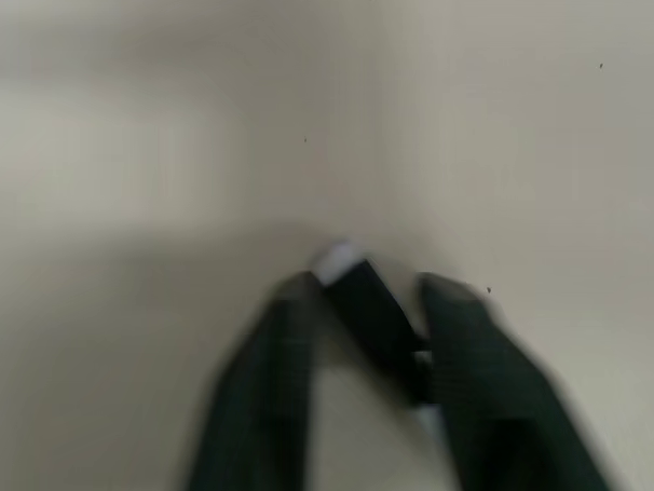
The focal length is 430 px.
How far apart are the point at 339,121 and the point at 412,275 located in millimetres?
41

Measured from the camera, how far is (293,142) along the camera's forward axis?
0.330ft

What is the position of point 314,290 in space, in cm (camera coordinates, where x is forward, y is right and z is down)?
(8.8, -0.2, 0.9)

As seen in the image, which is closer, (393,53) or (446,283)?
(446,283)

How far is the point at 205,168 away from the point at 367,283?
0.146ft

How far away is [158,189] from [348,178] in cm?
4.3

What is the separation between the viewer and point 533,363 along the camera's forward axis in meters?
0.072

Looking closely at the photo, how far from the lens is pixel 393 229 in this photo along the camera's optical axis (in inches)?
3.96

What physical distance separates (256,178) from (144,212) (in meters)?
0.026

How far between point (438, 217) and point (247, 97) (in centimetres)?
5.3

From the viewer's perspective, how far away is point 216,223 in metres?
0.095

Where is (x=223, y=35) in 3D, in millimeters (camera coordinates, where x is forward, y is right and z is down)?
(102, -24, -50)

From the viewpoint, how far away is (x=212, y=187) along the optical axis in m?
0.097

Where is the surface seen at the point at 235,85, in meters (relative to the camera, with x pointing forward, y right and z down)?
(0.100, -0.021, -0.037)

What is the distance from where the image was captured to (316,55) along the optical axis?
0.340ft

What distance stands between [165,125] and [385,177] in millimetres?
52

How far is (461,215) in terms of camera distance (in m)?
0.102

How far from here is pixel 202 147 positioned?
0.320 feet

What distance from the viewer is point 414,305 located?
0.091 metres
